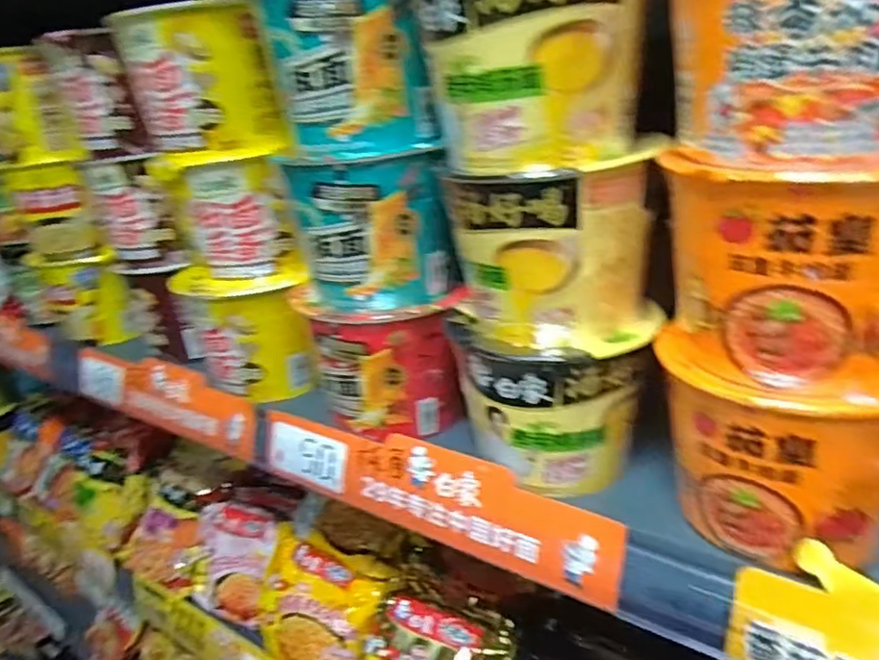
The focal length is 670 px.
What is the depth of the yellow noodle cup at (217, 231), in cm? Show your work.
Edges: (207, 151), (251, 293)
Physical size ≈ 12.8 cm
Size in pixels = √((251 − 207)² + (293 − 151)²) = 149 px
Distance = focal length × physical size ÷ size in pixels = 670 × 12.8 ÷ 149 = 57.6 cm
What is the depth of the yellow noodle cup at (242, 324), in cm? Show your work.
Edges: (168, 281), (305, 281)
Physical size ≈ 12.3 cm
Size in pixels = 305 − 168 = 137 px
Distance = focal length × physical size ÷ size in pixels = 670 × 12.3 ÷ 137 = 60.2 cm
